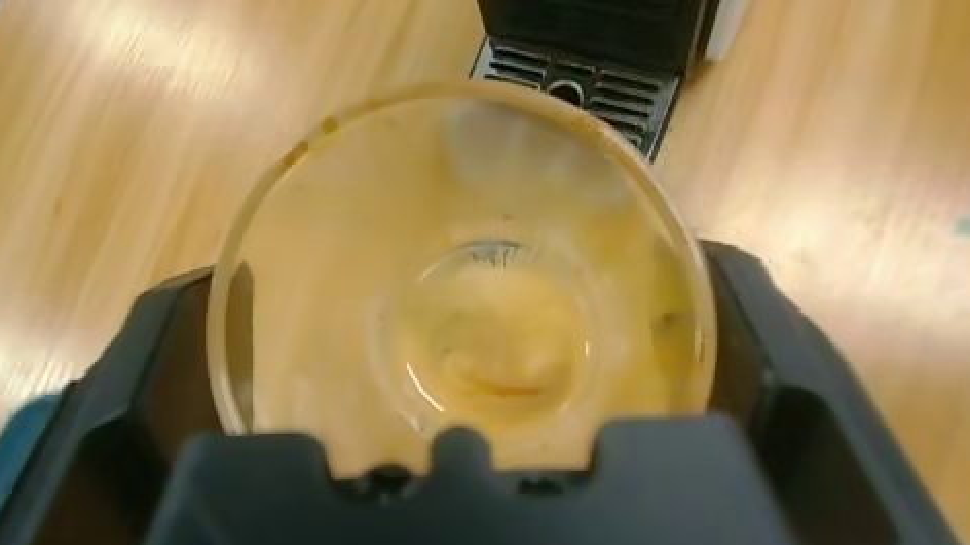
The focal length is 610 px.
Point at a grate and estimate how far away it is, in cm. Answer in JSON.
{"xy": [633, 99], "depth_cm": 24.2}
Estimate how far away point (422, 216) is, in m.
0.11
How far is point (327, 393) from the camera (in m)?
0.11
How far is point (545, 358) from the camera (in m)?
0.11
